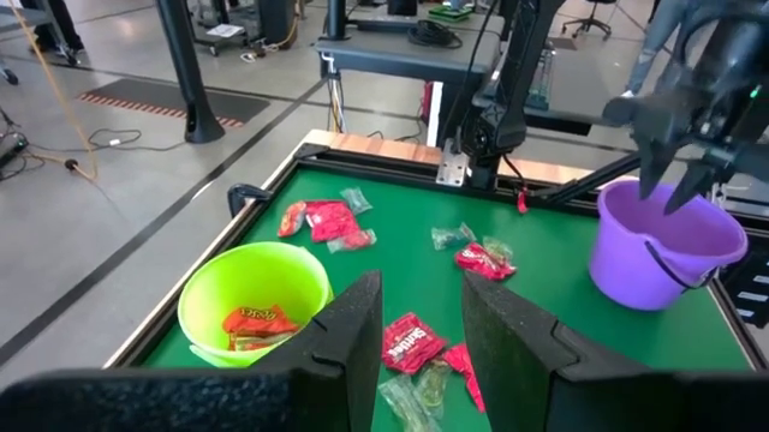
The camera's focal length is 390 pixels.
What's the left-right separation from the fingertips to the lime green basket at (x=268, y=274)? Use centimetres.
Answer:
15.4 cm to the left
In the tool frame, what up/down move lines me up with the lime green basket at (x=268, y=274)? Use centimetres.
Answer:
16.5 cm down
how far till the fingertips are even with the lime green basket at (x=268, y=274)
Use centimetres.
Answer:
31.9 cm
